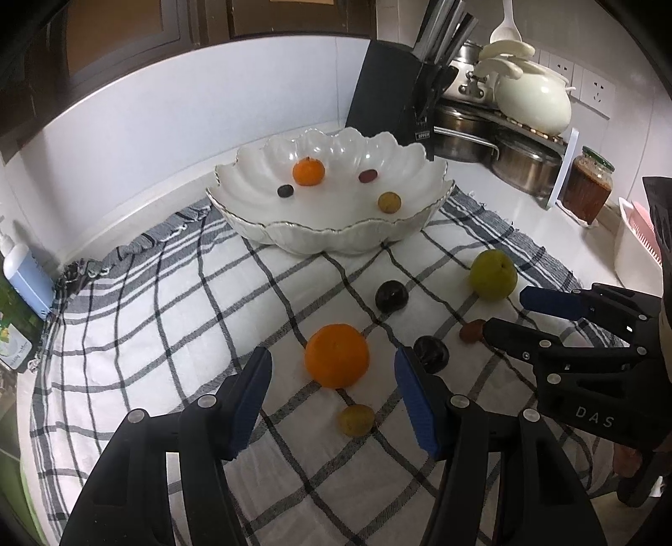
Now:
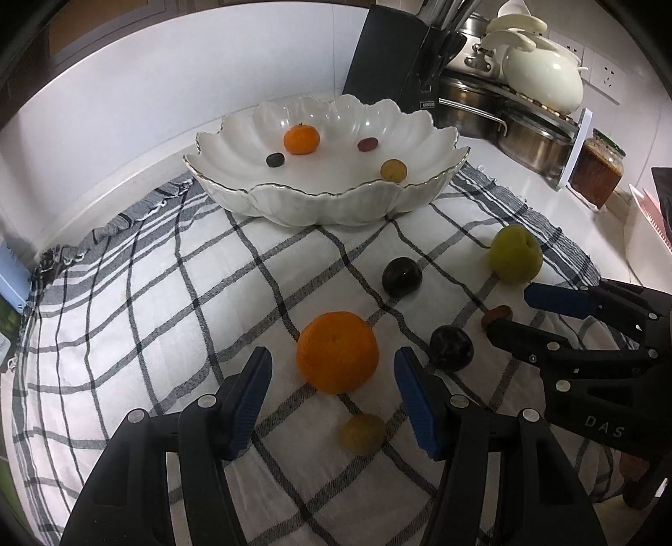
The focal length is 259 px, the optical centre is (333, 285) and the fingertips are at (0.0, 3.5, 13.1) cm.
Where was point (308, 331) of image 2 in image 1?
[314, 340]
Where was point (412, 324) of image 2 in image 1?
[399, 335]
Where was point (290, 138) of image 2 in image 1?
[298, 171]
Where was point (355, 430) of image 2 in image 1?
[350, 418]
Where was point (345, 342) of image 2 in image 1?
[343, 349]
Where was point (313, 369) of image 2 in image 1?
[318, 369]
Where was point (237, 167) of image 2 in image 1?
[251, 197]
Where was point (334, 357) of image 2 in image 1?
[334, 360]
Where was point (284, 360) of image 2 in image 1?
[294, 363]
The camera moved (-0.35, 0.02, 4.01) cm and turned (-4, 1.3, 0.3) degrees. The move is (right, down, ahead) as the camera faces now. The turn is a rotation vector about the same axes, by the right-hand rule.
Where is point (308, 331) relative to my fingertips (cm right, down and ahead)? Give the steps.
In image 1: (314, 340)
Lens distortion: small
With the camera's turn undone = (314, 340) rotated by (4, -1.3, -0.3) degrees = (309, 322)
Parallax in y = 322 - 331 = -9 px, too small to triangulate
Depth ~ 13.0 cm
Right of the camera = (x - centre x) * depth / focal length = (308 - 333) * 13.0 / 259 = -1.3 cm
Down from the camera = (y - centre y) * depth / focal length = (331 - 285) * 13.0 / 259 = 2.3 cm
Offset = (right, down, depth) - fingertips = (-1.3, 2.3, 13.0) - (0.0, 3.5, 13.1) = (-1.3, -1.2, -0.1) cm
Between the fingers? maybe
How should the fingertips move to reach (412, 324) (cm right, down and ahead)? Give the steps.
In image 1: (399, 335)
Lens distortion: small
With the camera's turn undone = (399, 335) rotated by (4, -1.3, -0.3) degrees = (392, 316)
Parallax in x = 392 - 412 = -20 px
Pixels from centre = 392 - 333 = 59 px
Depth = (focal length * move right - pixels from centre * move ahead) / parallax = (259 * (-0.35) - 59 * 4.01) / (-20) = (-90.65 - 236.59) / (-20) = -327.24 / (-20) = 16.4 cm
Right of the camera ~ 5.2 cm
Down from the camera ~ 2.6 cm
Offset = (right, down, depth) - fingertips = (5.2, 2.6, 16.4) - (0.0, 3.5, 13.1) = (5.2, -0.9, 3.3) cm
Between the fingers? no
